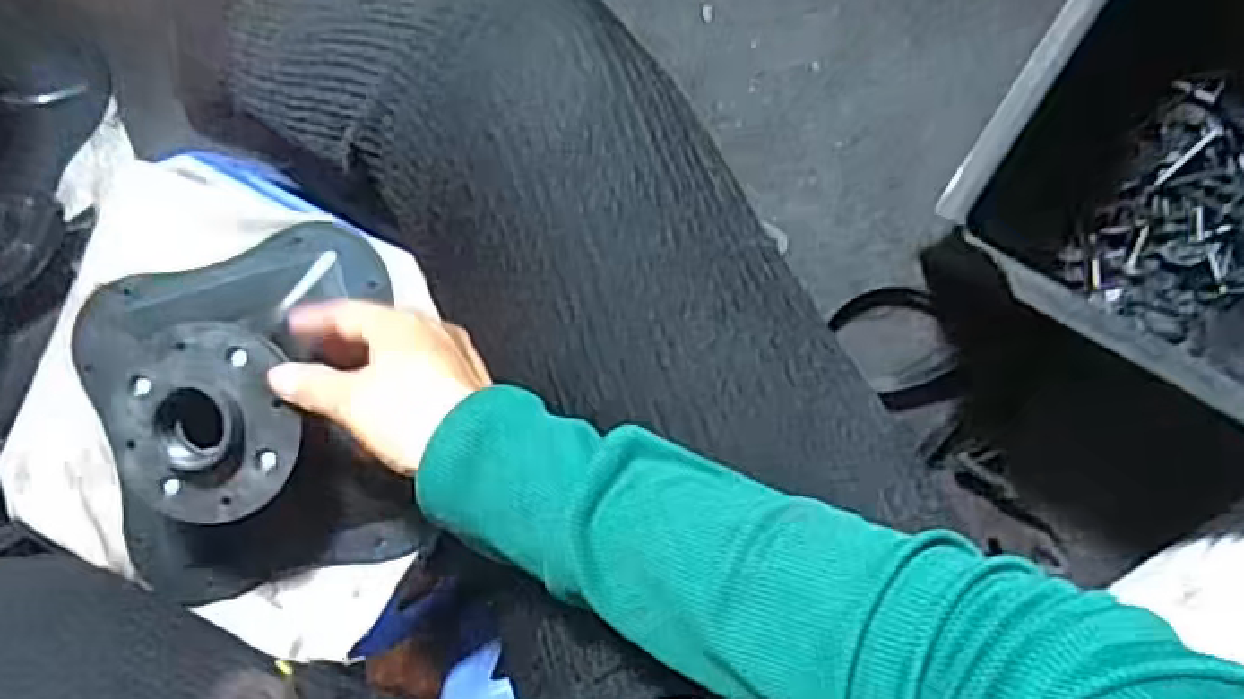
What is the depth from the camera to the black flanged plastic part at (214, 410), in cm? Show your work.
Opposite edges: (291, 226), (374, 563)
Physical span across the view ≈ 18.2 cm
Span in the image = sqrt((374 - 291)^2 + (563 - 226)^2) = 347 px
Focal length ≈ 1010 px
Distance from the camera = focal length * physical span / span in the image = 1010 * 18.2 / 347 = 53.0 cm
